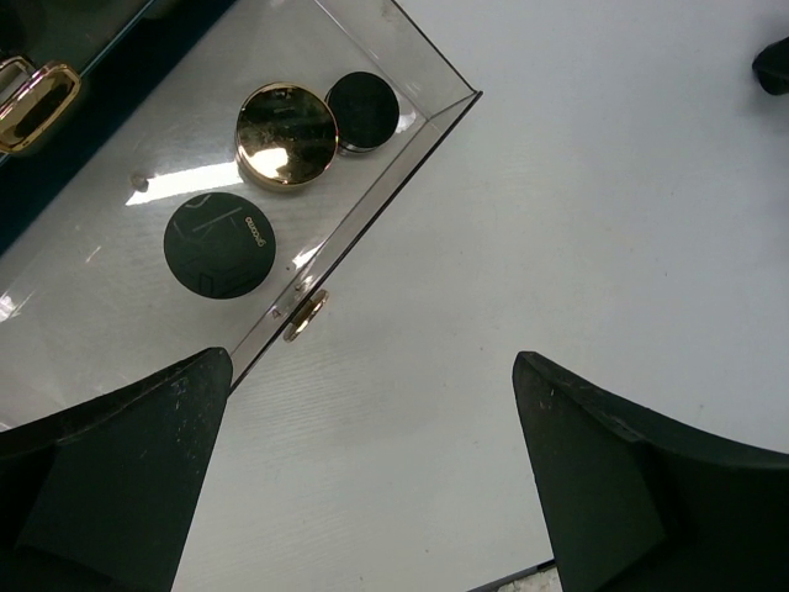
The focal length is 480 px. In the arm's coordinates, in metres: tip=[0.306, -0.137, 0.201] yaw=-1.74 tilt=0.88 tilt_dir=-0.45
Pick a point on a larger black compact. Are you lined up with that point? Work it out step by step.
Larger black compact: at (217, 246)
Where the gripper would land if lowered vertically: (306, 321)
Offset right in the image: about -0.048 m
Offset up in the image: about 0.044 m
Image right, in the arm's axes = (cos(yaw), sin(yaw)) = (cos(-1.74), sin(-1.74)) = (-0.168, -0.986)
Image up, in the arm's axes = (-sin(yaw), cos(yaw)) = (0.986, -0.168)
Move = offset right * image right + offset up * image up = -0.048 * (-0.168, -0.986) + 0.044 * (0.986, -0.168) = (0.051, 0.040) m
Goal = tip + move = (0.306, -0.137) + (0.051, 0.040) = (0.357, -0.097) m
Length of the move = sqrt(0.051^2 + 0.040^2) = 0.065 m
Lined up (within 0.02 m)? 0.065 >= 0.02, so no
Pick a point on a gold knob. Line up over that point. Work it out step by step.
Gold knob: at (307, 312)
Where the gripper would land if lowered vertically: (306, 321)
Offset right in the image: about 0.001 m
Offset up in the image: about 0.005 m
Image right, in the arm's axes = (cos(yaw), sin(yaw)) = (cos(-1.74), sin(-1.74)) = (-0.168, -0.986)
Image up, in the arm's axes = (-sin(yaw), cos(yaw)) = (0.986, -0.168)
Move = offset right * image right + offset up * image up = 0.001 * (-0.168, -0.986) + 0.005 * (0.986, -0.168) = (0.005, -0.002) m
Goal = tip + move = (0.306, -0.137) + (0.005, -0.002) = (0.311, -0.139) m
Length of the move = sqrt(0.005^2 + (-0.002)^2) = 0.005 m
Lined up before the move (within 0.02 m)? 0.005 < 0.02, so yes
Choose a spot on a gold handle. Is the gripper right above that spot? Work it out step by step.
Gold handle: at (35, 106)
Where the gripper would land if lowered vertically: (306, 321)
Offset right in the image: about -0.106 m
Offset up in the image: about 0.085 m
Image right, in the arm's axes = (cos(yaw), sin(yaw)) = (cos(-1.74), sin(-1.74)) = (-0.168, -0.986)
Image up, in the arm's axes = (-sin(yaw), cos(yaw)) = (0.986, -0.168)
Move = offset right * image right + offset up * image up = -0.106 * (-0.168, -0.986) + 0.085 * (0.986, -0.168) = (0.102, 0.090) m
Goal = tip + move = (0.306, -0.137) + (0.102, 0.090) = (0.408, -0.047) m
Length of the move = sqrt(0.102^2 + 0.090^2) = 0.136 m
Lined up (within 0.02 m)? 0.136 >= 0.02, so no
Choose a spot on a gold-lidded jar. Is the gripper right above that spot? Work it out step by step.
Gold-lidded jar: at (286, 135)
Where the gripper would land if lowered vertically: (306, 321)
Offset right in the image: about -0.011 m
Offset up in the image: about 0.103 m
Image right, in the arm's axes = (cos(yaw), sin(yaw)) = (cos(-1.74), sin(-1.74)) = (-0.168, -0.986)
Image up, in the arm's axes = (-sin(yaw), cos(yaw)) = (0.986, -0.168)
Move = offset right * image right + offset up * image up = -0.011 * (-0.168, -0.986) + 0.103 * (0.986, -0.168) = (0.103, -0.006) m
Goal = tip + move = (0.306, -0.137) + (0.103, -0.006) = (0.409, -0.143) m
Length of the move = sqrt(0.103^2 + (-0.006)^2) = 0.103 m
Lined up (within 0.02 m)? 0.103 >= 0.02, so no
